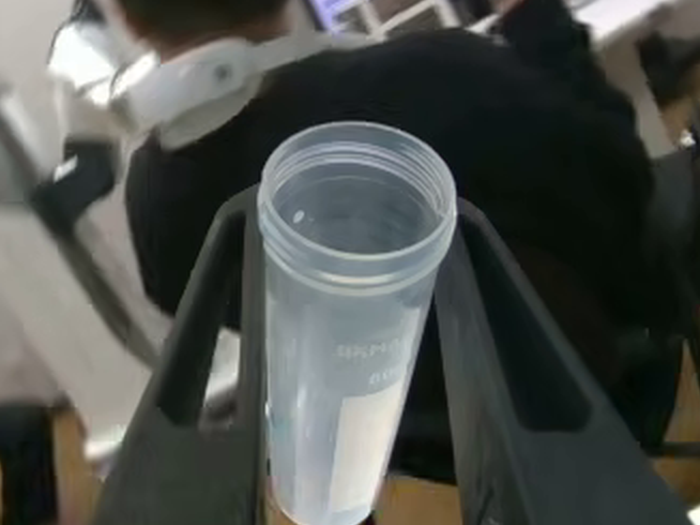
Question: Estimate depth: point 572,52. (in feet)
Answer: Approximately 2.7 ft.

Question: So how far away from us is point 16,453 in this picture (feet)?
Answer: Close to 6.4 ft.

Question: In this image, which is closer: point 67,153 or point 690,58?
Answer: Going with point 67,153.

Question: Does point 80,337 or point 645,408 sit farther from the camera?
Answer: Point 80,337 is further.

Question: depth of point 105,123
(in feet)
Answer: 5.5 ft from the camera.

